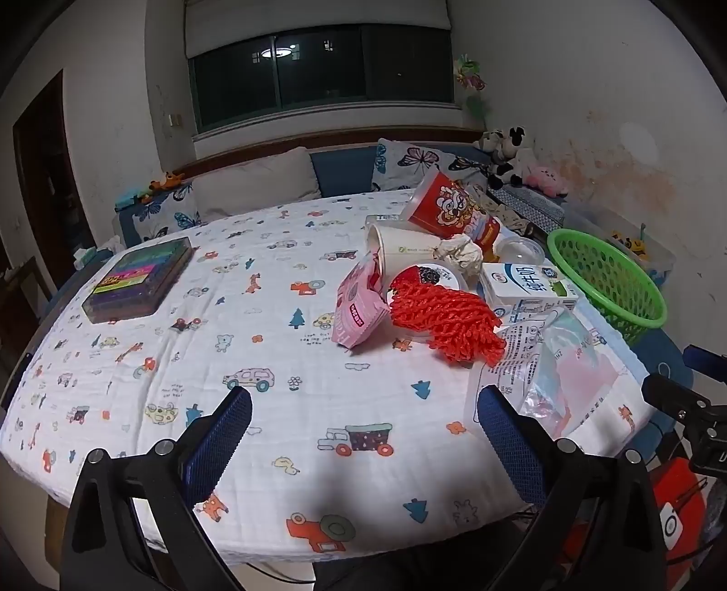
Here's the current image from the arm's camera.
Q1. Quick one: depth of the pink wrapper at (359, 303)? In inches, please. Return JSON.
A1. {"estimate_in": 9.6}

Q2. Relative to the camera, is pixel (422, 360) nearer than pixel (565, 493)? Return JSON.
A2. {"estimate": false}

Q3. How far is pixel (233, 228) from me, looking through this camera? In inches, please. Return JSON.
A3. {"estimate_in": 22.6}

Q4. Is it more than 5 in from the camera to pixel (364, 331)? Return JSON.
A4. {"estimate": true}

